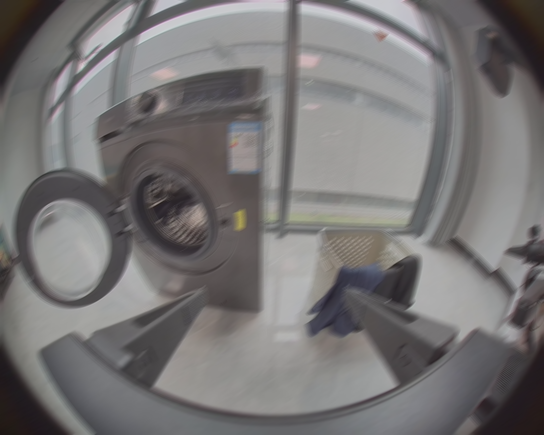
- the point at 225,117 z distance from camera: 10.5 inches.
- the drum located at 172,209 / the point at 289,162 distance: 29.3 inches.
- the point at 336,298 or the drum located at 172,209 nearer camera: The point at 336,298.
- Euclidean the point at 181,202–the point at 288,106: 32.3 inches.
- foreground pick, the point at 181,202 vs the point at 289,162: The point at 181,202.
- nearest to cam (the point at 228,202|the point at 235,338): The point at 228,202.
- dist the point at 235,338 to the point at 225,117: 29.0 inches.
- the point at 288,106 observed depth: 29.7 inches.
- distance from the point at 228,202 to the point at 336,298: 17.1 inches.
